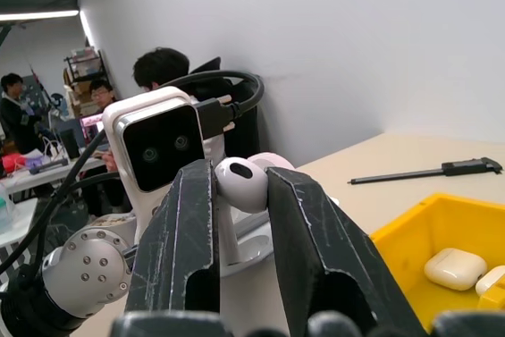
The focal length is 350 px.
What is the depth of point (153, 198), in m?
0.195
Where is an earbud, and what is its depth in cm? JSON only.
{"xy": [241, 181], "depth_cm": 9.6}
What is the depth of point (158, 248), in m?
0.062
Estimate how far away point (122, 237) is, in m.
0.247
